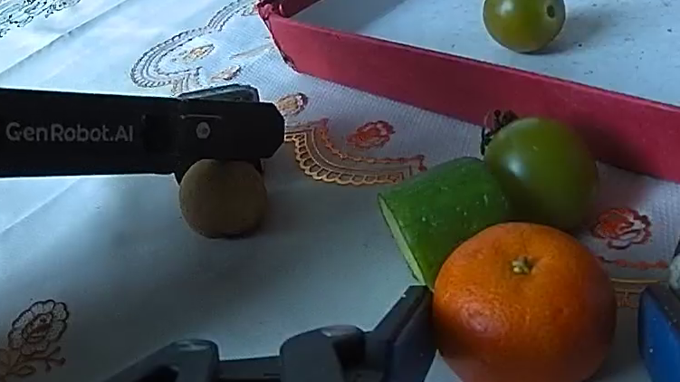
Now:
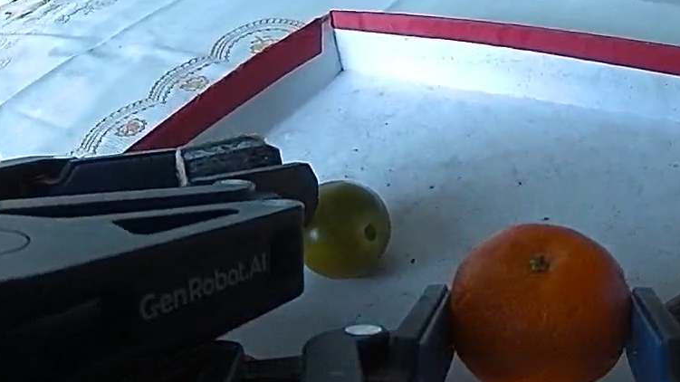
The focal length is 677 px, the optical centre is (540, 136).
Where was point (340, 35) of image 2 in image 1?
out of view
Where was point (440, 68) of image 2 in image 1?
out of view
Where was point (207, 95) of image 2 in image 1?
out of view
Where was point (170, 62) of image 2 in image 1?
out of view
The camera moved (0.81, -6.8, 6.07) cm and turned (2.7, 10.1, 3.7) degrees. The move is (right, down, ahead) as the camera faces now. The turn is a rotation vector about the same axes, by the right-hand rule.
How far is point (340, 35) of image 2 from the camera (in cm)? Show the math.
In image 1: out of view, so can't triangulate
Estimated depth ~ 33.4 cm
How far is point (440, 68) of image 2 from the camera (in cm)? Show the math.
In image 1: out of view, so can't triangulate
Estimated depth ~ 32.3 cm
